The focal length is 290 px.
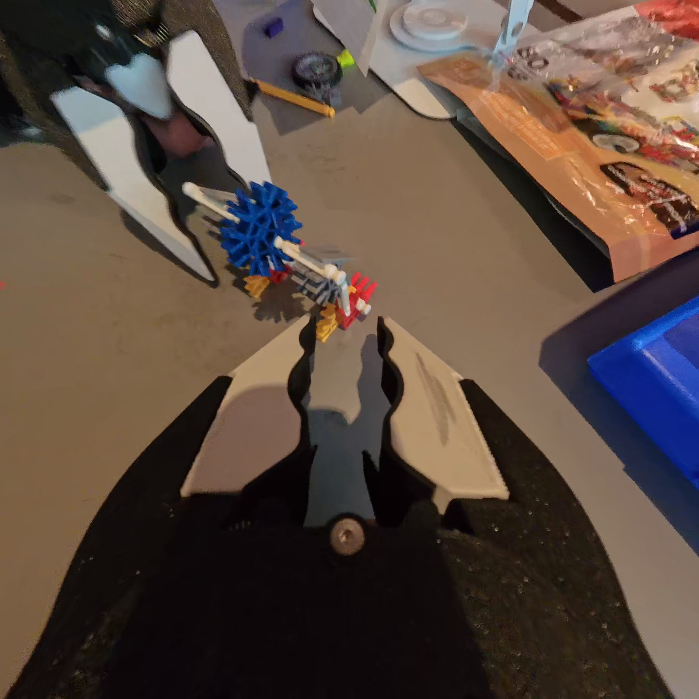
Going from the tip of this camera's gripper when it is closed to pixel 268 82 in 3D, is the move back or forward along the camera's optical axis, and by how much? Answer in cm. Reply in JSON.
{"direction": "forward", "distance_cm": 12.0}

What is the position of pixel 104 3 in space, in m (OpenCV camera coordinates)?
(-0.107, -0.151, 0.128)

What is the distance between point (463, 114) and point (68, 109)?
26.3 centimetres

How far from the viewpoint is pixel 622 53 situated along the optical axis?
269mm

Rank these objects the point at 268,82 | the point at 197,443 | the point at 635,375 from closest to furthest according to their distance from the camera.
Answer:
the point at 197,443, the point at 635,375, the point at 268,82

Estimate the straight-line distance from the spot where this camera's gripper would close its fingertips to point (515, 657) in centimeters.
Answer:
12.8

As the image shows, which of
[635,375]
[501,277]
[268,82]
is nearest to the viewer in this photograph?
[635,375]

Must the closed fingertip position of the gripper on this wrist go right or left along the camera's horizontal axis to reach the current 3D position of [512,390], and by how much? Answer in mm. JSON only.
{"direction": "right", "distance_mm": 93}

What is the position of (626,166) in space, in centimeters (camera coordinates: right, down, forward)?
(19.4, -12.8, 20.6)

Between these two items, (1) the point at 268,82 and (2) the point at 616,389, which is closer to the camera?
(2) the point at 616,389

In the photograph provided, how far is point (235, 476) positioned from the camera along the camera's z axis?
0.214ft

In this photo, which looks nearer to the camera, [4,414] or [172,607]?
[172,607]

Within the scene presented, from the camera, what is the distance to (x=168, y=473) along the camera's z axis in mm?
65

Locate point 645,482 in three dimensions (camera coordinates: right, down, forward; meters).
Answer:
(0.152, 0.068, 0.150)

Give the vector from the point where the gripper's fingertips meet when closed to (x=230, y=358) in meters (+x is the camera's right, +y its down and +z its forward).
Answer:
(-0.072, 0.020, 0.026)

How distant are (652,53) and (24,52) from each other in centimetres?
45.9

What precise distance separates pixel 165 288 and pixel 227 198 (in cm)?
8.0

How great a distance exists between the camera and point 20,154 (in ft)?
0.798

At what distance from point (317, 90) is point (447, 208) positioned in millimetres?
164

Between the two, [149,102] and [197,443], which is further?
[149,102]

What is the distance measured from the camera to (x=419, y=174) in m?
0.229

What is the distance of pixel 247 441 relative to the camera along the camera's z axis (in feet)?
0.240

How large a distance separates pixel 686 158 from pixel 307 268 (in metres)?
0.297

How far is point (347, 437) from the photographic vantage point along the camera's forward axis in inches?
6.33

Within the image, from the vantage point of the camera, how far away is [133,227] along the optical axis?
0.703 ft

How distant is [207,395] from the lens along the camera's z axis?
0.087 metres

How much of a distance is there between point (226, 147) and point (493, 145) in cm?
19.0
